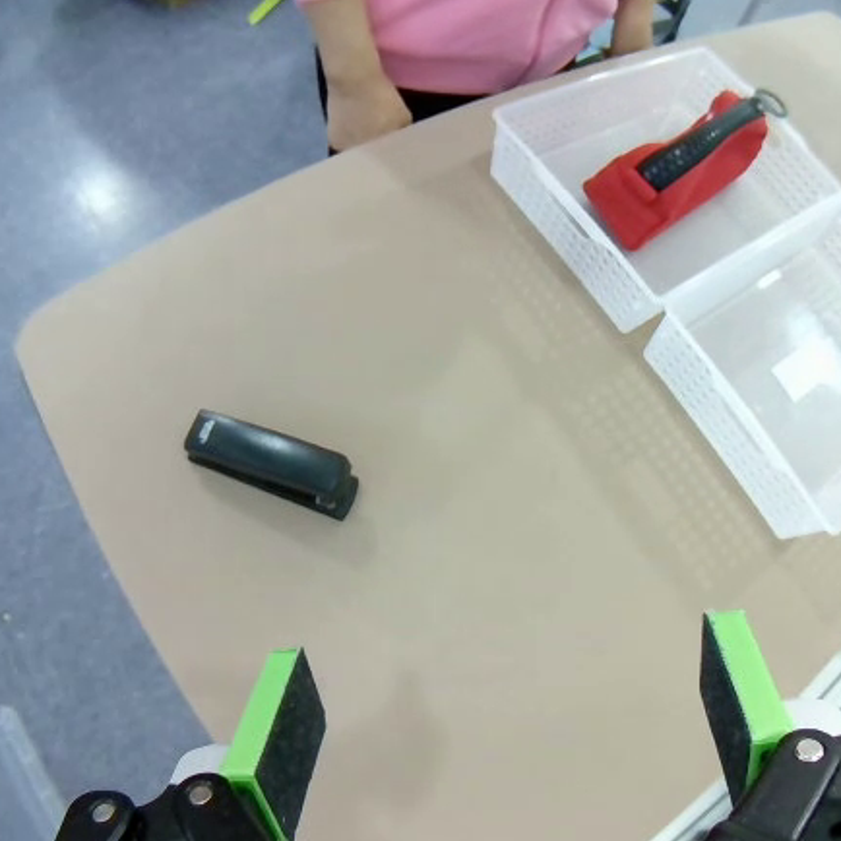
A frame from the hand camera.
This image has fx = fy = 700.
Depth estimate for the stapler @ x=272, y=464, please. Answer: 0.433m
